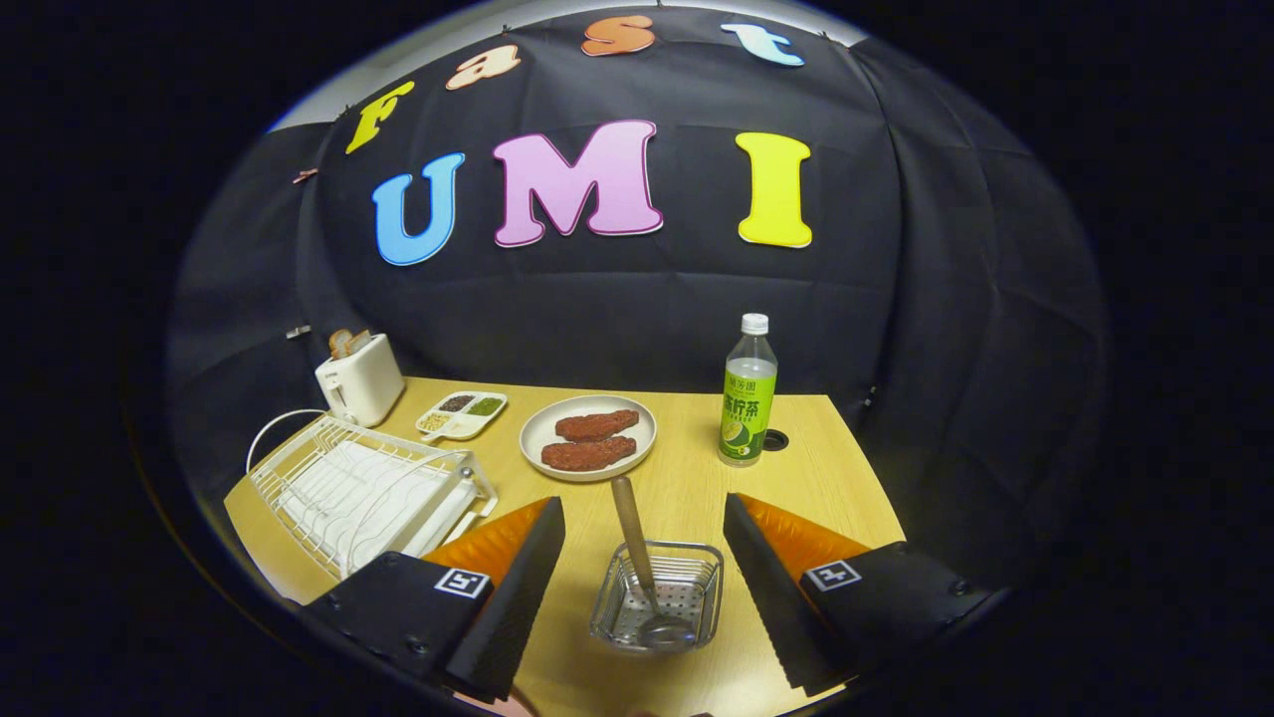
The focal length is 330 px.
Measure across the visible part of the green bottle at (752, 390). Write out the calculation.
Actual size ≈ 5.5 cm
Edges: (724, 388), (773, 392)
Apparent size = sqrt((773 - 724)^2 + (392 - 388)^2) = 49 px
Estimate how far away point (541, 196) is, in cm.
53.4
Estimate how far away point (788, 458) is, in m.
0.39
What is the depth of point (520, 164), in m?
0.50
